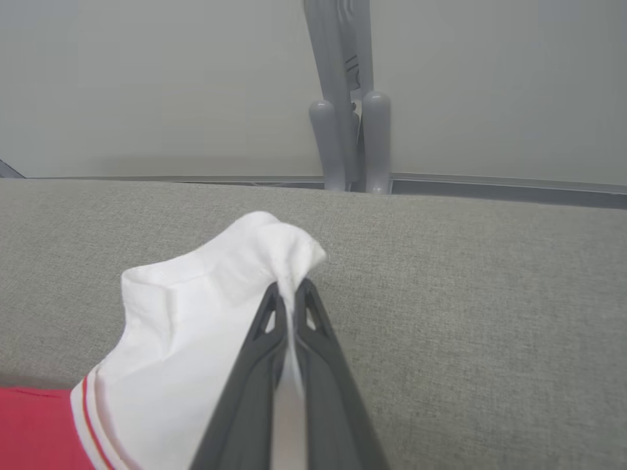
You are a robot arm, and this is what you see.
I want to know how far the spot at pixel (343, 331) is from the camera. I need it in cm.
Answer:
about 19.6 cm
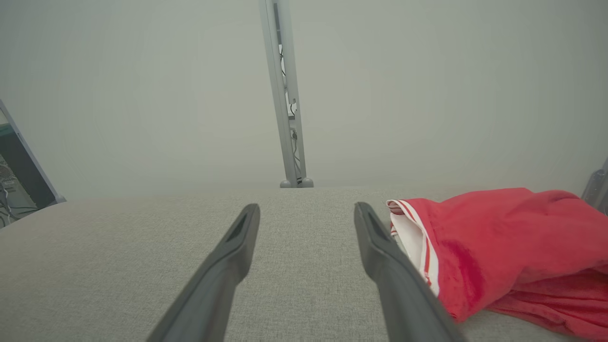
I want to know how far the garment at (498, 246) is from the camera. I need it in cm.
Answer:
about 19.5 cm
